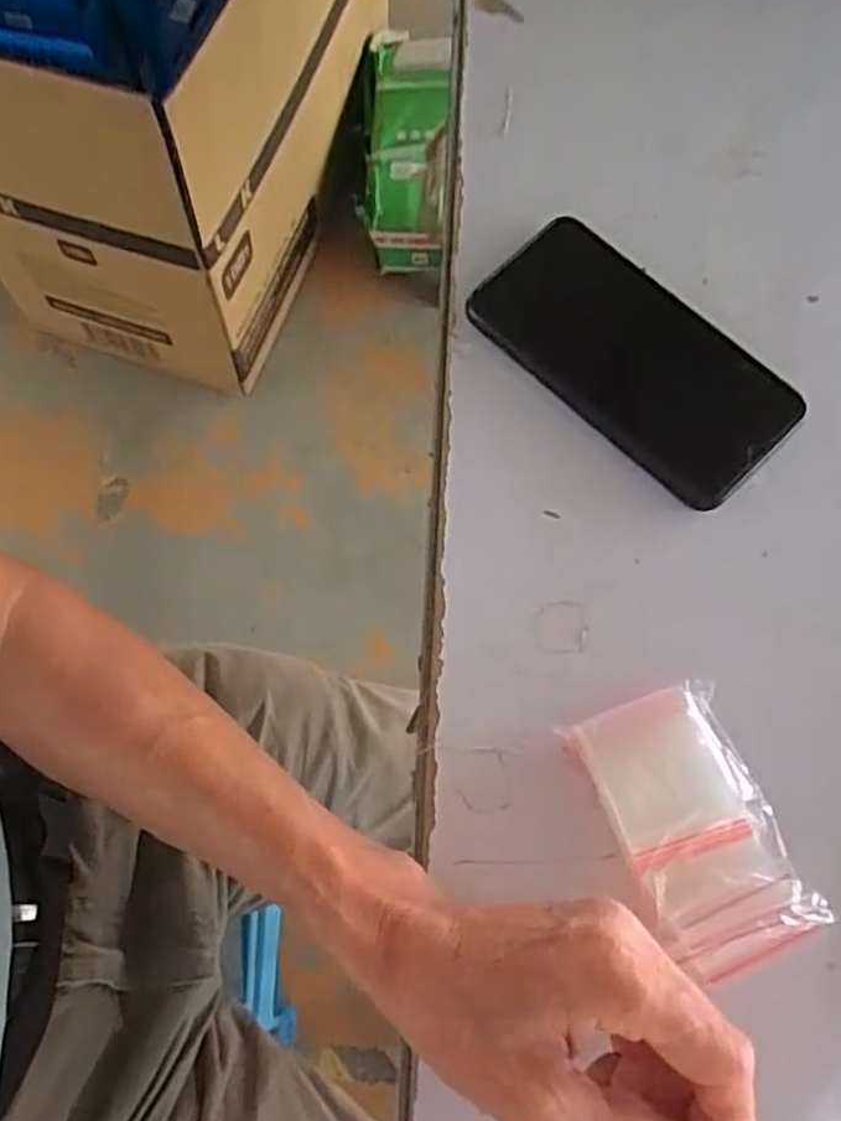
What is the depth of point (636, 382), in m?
0.39
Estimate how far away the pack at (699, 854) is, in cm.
34.3
